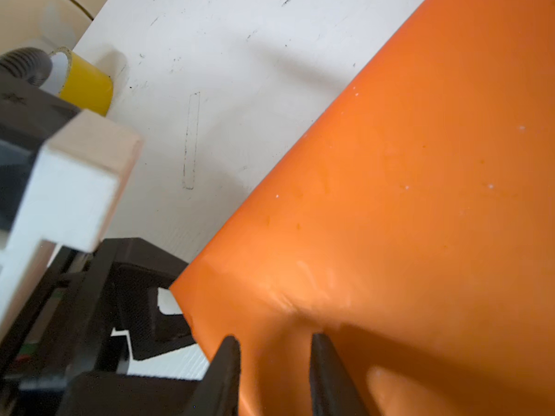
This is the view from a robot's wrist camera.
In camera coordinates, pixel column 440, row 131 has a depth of 3.8 inches.
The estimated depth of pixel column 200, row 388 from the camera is 3.1 inches.
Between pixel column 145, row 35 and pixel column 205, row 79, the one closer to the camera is pixel column 205, row 79.
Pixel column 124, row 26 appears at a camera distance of 14.9 inches.
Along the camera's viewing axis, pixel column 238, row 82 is 10.1 inches out.
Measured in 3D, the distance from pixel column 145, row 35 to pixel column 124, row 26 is 2.2 inches.
